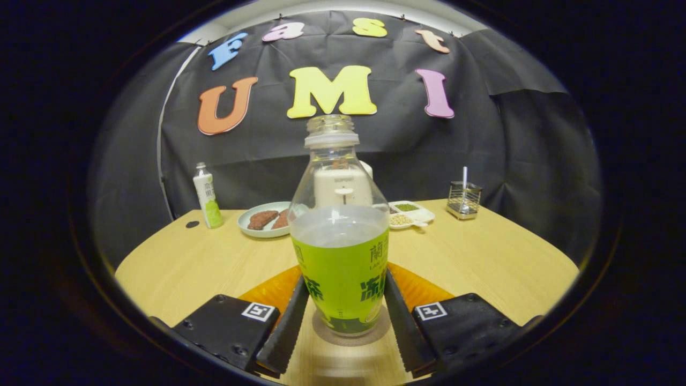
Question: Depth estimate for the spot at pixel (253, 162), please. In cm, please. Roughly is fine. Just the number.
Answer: 55

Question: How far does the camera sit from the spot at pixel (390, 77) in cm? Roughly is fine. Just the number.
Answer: 51

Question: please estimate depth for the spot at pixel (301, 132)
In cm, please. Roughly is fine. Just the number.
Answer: 55

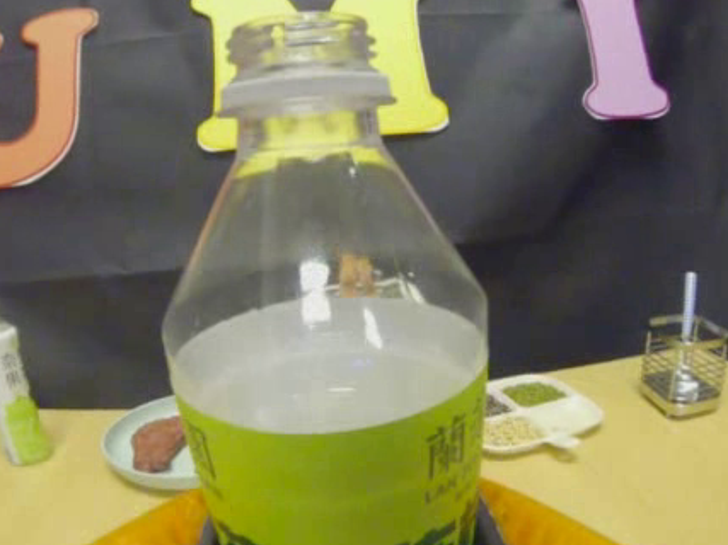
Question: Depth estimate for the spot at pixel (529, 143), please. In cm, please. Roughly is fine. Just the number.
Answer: 70

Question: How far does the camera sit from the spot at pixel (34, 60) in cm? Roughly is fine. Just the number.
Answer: 62

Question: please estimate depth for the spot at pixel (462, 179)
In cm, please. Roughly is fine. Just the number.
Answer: 70

